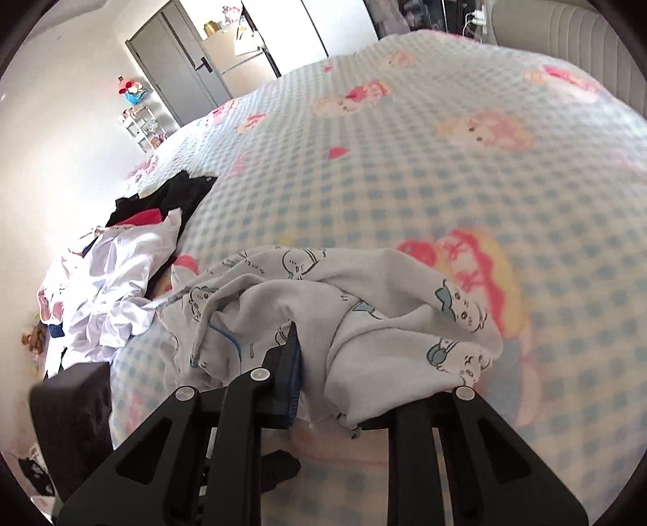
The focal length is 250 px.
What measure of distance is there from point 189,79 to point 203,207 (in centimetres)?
274.1

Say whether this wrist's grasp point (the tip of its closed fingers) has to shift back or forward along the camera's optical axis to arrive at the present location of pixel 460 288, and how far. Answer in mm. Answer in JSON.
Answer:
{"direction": "forward", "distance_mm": 57}

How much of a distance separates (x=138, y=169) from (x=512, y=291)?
2.752 metres

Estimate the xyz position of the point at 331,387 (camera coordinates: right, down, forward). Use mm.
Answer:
(3, 43, 79)

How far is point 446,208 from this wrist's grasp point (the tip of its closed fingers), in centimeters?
19.6

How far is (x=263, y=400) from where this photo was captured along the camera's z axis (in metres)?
0.068

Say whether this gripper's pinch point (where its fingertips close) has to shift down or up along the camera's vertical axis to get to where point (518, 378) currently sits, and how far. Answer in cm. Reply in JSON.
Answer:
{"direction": "down", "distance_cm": 4.6}

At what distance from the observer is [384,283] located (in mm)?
106

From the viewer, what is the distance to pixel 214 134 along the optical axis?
78.3 centimetres

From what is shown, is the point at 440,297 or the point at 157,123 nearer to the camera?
the point at 440,297

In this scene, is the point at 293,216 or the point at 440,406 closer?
the point at 440,406

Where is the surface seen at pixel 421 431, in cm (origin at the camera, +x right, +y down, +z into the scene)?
(2.6, 4.4, 5.0)

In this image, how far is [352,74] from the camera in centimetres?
63.7

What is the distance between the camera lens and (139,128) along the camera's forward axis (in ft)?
5.901

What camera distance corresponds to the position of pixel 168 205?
1.659 ft

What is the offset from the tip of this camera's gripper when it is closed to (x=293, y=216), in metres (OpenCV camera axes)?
(-0.037, -0.095, 0.186)

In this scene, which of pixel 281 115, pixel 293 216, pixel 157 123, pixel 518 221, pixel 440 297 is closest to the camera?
pixel 440 297

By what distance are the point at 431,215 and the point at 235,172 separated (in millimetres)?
408

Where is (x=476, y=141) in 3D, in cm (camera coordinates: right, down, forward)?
(22.7, -17.8, 28.2)

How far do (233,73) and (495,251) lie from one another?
2.315m

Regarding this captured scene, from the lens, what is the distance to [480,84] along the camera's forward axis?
0.350m

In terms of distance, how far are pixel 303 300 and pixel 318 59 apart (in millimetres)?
2017

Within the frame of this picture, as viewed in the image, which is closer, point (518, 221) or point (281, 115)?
point (518, 221)

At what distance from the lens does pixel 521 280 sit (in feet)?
0.525

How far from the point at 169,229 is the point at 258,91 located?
2.564 feet

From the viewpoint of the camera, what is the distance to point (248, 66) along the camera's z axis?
151.8 cm

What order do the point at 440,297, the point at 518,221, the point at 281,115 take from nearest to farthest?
the point at 440,297 → the point at 518,221 → the point at 281,115
